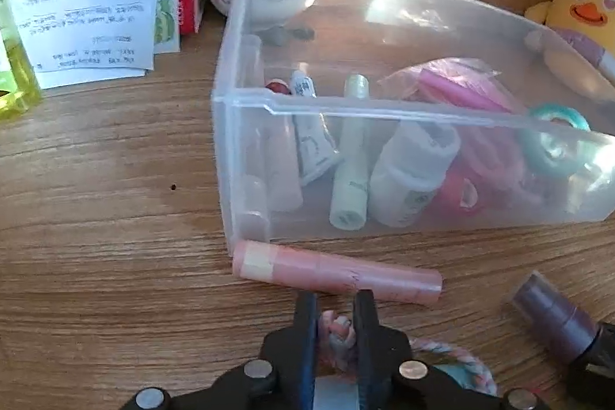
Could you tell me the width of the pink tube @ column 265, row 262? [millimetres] 14mm
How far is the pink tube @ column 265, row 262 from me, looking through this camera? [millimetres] 128mm
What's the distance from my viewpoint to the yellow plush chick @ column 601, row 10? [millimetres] 253mm
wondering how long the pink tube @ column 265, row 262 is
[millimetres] 82mm
